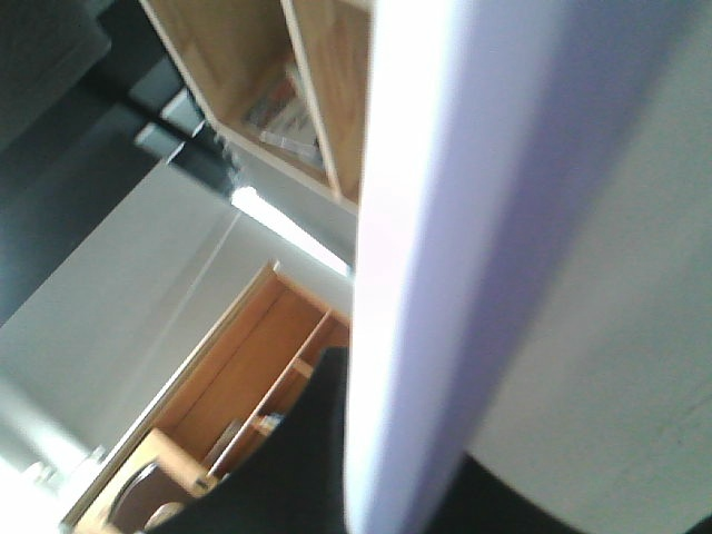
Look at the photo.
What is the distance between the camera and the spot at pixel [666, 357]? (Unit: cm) 78.2 centimetres
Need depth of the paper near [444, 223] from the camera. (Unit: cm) 5.2 centimetres
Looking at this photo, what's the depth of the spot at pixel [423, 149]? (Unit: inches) 2.0 inches
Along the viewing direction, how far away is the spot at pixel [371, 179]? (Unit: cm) 6.0 centimetres
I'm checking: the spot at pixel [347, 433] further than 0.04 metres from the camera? yes
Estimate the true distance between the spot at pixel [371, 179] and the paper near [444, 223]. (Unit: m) 0.012 metres
